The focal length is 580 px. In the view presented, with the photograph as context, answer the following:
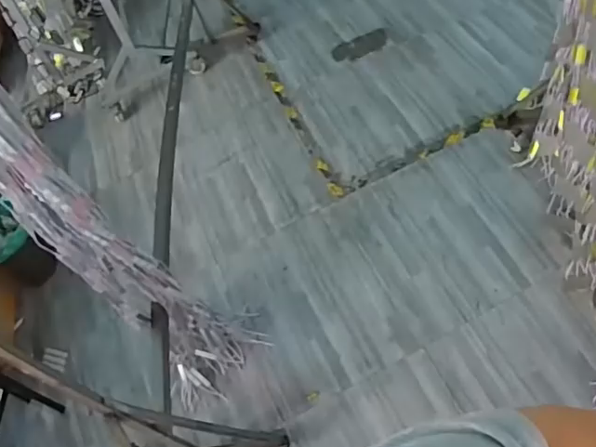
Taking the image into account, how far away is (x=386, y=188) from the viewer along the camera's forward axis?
189.6 centimetres

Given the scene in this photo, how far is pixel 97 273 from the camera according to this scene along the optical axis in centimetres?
125.3

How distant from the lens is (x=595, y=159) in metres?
1.243

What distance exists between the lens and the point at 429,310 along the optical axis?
158.7 cm

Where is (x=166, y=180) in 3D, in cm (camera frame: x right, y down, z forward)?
(-39.6, -12.7, 167.5)

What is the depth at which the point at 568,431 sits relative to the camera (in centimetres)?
32.9

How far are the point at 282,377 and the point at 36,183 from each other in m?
0.873

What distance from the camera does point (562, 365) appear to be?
136.7 cm

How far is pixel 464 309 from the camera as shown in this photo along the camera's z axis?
1.545 meters

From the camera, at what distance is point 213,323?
5.180ft

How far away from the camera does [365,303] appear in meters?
1.640

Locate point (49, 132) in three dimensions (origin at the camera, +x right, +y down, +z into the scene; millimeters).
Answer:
(-1122, -393, 2357)

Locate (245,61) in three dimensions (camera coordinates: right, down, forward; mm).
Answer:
(-240, -675, 2361)
